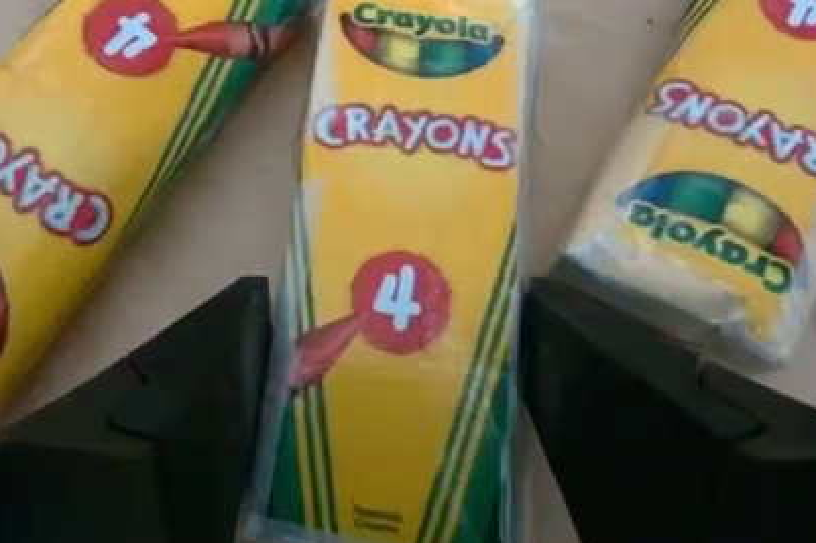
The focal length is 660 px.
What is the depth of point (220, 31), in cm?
10.8
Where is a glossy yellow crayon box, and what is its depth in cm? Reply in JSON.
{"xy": [387, 411], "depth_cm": 8.8}
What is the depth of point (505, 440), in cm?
8.8
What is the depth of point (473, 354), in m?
0.090
